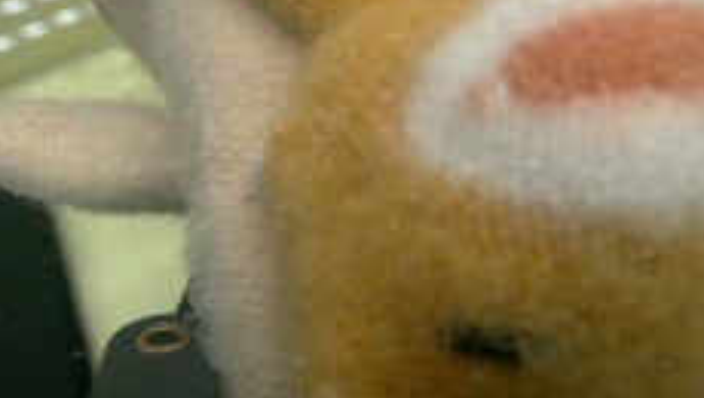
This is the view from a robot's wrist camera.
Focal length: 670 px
**How much distance lies between the surface at <228, 32> and the surface at <665, 188>, point to point?**
5.3 cm

**How far is the surface at <228, 32> from where the picture was taken?**
8.2 cm

**distance camera the surface at <638, 228>**
5.3 cm

**From the surface at <240, 304>, how far is the surface at <638, 228>?**
4.2 cm

